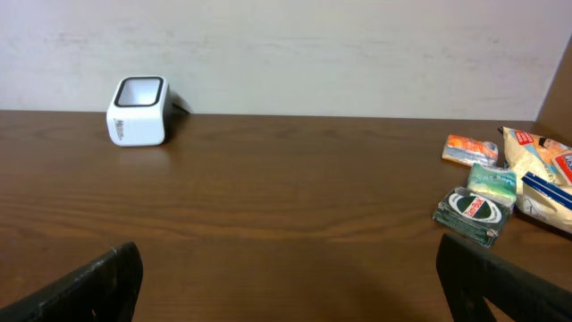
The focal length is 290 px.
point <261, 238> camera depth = 32.4 cm
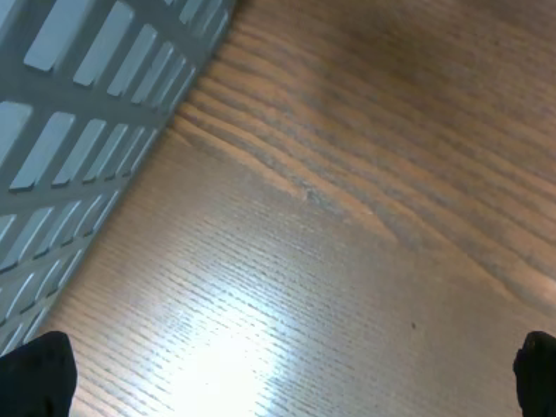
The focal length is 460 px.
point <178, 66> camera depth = 20.5 cm
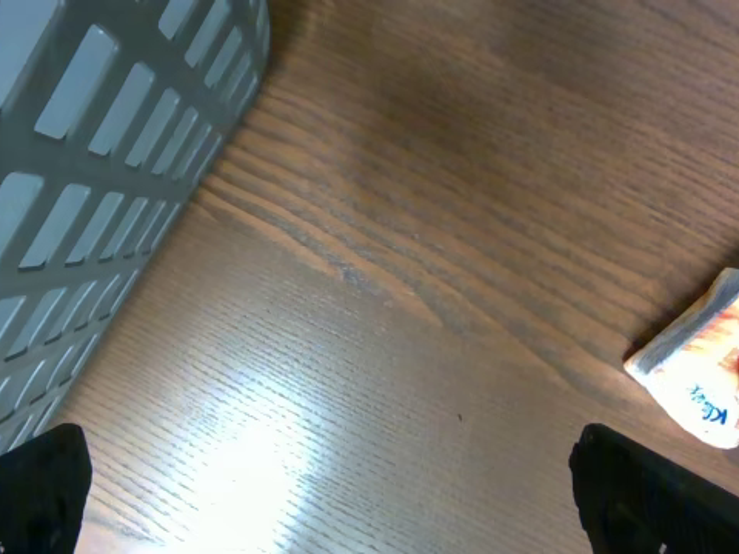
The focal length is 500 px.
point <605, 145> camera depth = 27.4 cm
